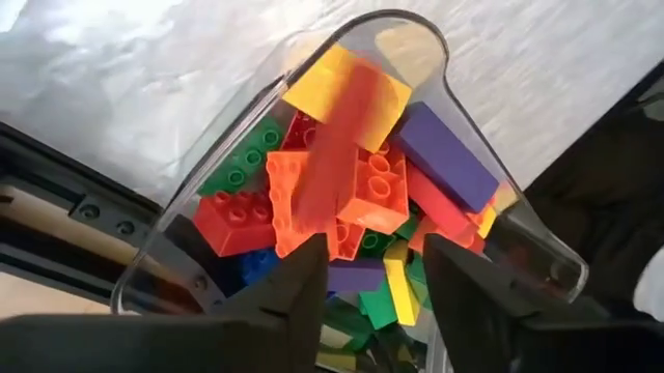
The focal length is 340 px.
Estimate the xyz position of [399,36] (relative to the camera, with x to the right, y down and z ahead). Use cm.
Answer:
(4.2, -9.9, 21.7)

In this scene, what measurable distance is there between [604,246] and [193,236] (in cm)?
77.8

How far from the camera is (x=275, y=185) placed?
18.5cm

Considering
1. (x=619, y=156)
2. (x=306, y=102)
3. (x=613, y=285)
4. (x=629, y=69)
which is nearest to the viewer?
(x=306, y=102)

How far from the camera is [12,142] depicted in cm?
16.8

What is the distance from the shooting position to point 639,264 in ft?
2.038

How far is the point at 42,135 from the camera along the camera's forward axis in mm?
179

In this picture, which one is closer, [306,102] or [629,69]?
[306,102]

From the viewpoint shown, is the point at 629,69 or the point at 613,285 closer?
the point at 629,69

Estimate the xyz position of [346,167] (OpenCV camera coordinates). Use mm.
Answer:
(6, -11, 171)

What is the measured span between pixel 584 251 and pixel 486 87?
61.9cm

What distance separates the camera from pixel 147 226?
0.200m

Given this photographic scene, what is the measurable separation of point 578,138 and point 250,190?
12.03 inches

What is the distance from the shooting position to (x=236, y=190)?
0.657ft

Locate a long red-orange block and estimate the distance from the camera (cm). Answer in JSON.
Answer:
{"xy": [334, 155], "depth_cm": 17.1}

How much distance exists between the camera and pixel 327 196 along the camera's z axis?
0.575 ft

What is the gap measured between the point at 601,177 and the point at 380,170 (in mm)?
588

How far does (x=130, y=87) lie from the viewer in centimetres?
18.3
